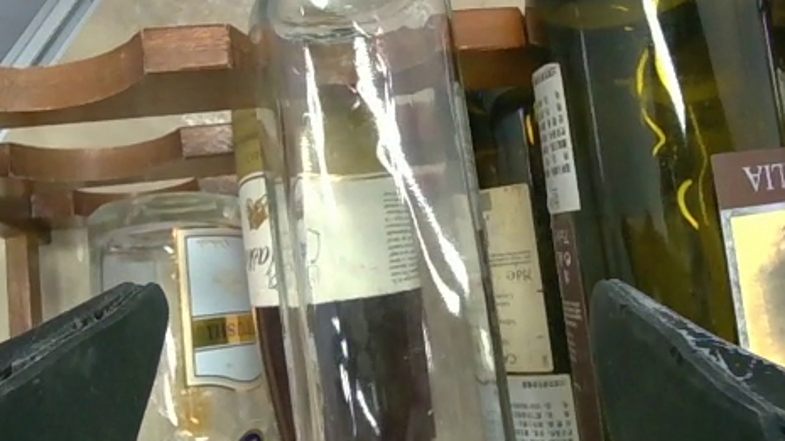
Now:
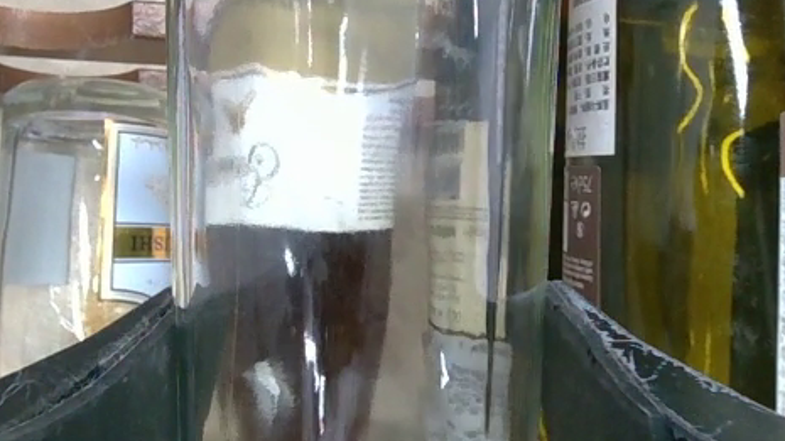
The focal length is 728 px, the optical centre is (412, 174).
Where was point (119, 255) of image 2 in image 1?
[198, 345]
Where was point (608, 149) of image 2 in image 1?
[575, 205]
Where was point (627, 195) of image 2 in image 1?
[603, 240]
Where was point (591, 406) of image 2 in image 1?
on the gripper
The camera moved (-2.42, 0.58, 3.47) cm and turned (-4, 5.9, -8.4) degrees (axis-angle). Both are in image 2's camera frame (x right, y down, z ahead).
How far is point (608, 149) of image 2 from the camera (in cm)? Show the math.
Same point in image 1: (575, 205)
Lens distortion: small
Corrected for the turn = (575, 205) rotated by (4, -5.9, 8.4) degrees = (495, 172)
Shift in x = 495 - 608 = -113 px
Pixels from centre = 495 - 412 = 83 px
Depth = (focal length · move right - pixels from centre · move ahead) / shift = (728 · (-2.42) - 83 · 3.47) / (-113) = (-1761.76 - 288.01) / (-113) = -2049.77 / (-113) = 18.1 cm
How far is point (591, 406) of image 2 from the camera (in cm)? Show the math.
Same point in image 1: it moves with the camera, so can't triangulate
Estimated depth ≈ 9.9 cm
